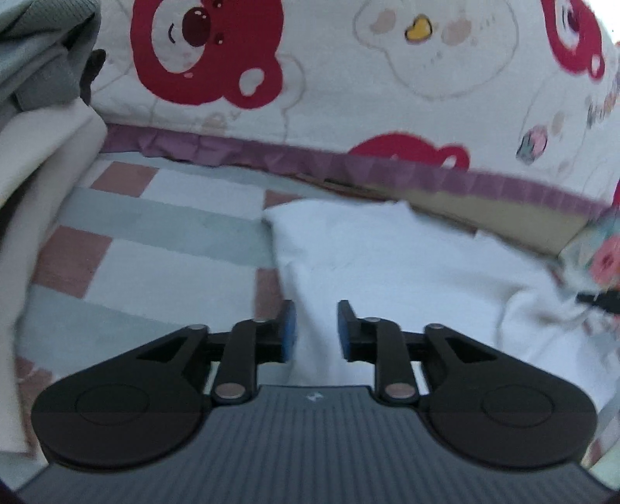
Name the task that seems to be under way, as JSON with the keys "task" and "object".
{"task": "folding or arranging fabric", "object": "white cloth"}
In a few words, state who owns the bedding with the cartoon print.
Can't tell from the photo.
is the spot located at (388, 263) further away than 20 centimetres from cam
yes
From where this photo was taken, how far away is the bear-print quilt located at (349, 77), in centimeters?
Somewhere near 32.2 centimetres.
Judging by depth only, is point (120, 268) nearer to the viewer than point (109, 319)?
no
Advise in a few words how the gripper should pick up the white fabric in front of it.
Pinch an edge gently, then lift slowly.
